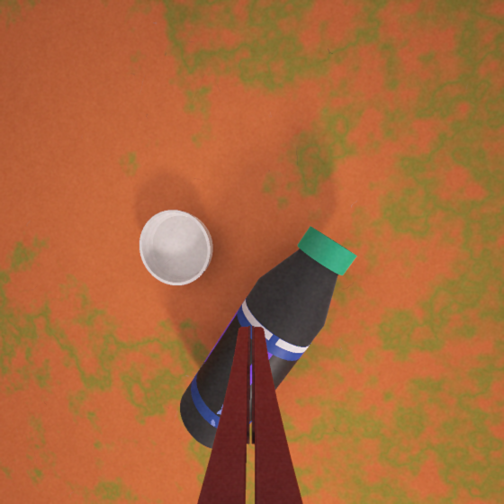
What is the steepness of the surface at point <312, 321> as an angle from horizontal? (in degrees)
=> Roughly 39 deg
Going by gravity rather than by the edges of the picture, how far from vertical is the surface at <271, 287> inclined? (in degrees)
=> Roughly 42 deg
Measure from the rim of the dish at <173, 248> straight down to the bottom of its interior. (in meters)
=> Roughly 0.01m
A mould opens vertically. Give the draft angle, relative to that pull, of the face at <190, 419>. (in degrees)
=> Roughly 61 deg
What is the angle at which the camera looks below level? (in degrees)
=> Roughly 77 deg
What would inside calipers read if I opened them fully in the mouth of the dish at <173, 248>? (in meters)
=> Roughly 0.05m
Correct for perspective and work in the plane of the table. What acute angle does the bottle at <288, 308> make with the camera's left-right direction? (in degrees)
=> Roughly 58 deg
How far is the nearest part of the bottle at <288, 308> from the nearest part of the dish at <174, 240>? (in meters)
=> Roughly 0.03m
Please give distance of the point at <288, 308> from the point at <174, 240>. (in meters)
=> Roughly 0.10m
